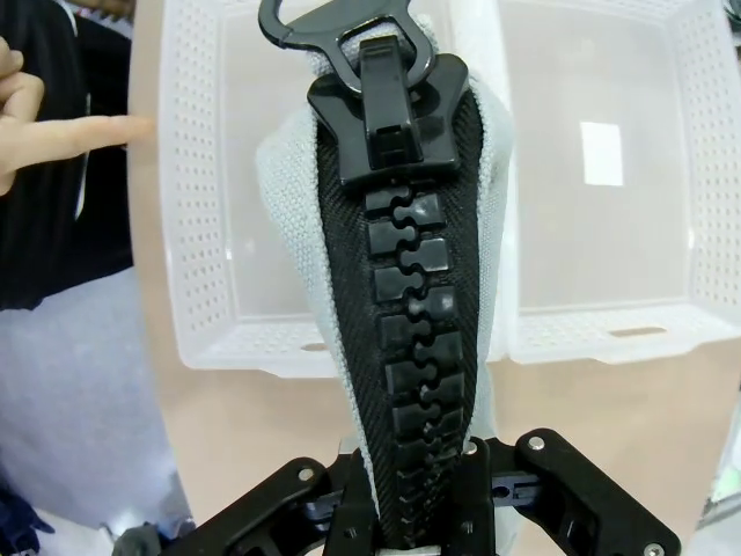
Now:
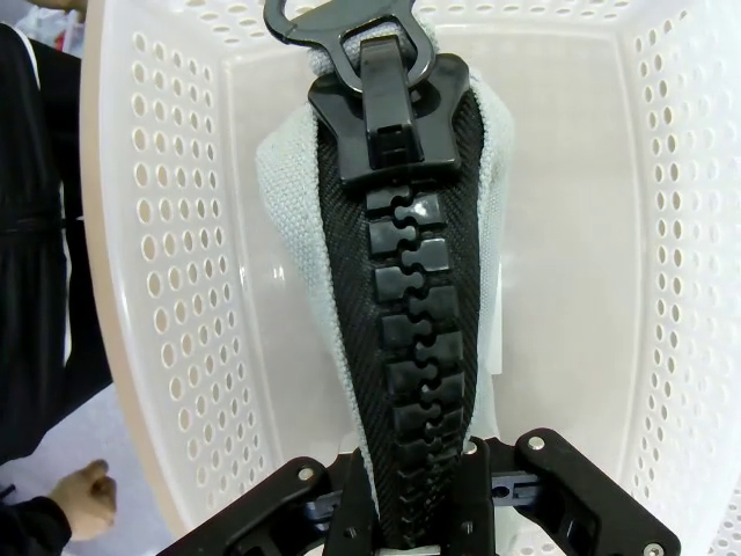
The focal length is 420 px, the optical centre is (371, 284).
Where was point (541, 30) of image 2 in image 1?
out of view
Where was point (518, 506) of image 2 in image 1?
on the gripper
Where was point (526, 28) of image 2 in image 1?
out of view
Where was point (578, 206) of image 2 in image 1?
hidden
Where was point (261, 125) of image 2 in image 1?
[240, 46]
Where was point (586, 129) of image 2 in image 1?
hidden
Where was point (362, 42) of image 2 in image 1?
moved
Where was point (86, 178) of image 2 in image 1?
[135, 78]
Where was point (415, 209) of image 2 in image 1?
moved
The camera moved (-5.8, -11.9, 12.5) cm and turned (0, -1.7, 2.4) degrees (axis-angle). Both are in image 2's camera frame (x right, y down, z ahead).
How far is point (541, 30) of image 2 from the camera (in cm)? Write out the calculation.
In image 1: out of view, so can't triangulate
Estimated depth ≈ 15.1 cm
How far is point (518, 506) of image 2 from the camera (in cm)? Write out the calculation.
In image 1: it moves with the camera, so can't triangulate
Estimated depth ≈ 9.7 cm
